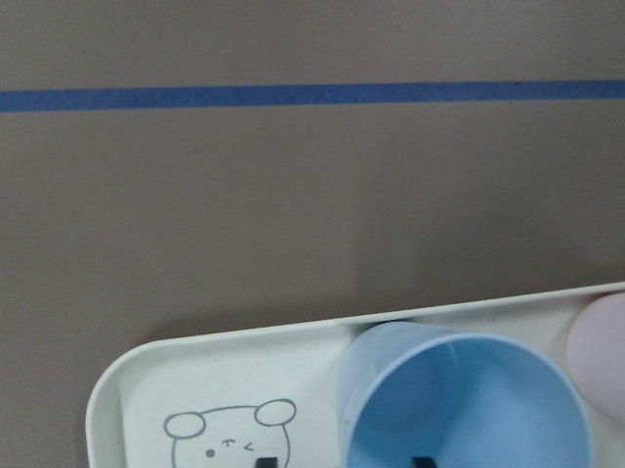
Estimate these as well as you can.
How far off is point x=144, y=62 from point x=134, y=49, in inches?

0.3in.

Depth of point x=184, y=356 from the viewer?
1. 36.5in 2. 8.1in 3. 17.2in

2.

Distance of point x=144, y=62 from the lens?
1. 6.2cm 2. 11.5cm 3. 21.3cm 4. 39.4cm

3.

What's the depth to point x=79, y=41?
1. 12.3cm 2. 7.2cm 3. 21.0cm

3.

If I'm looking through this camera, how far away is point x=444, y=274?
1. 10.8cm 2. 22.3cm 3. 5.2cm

2.

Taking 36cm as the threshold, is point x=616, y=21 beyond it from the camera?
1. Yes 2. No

2.

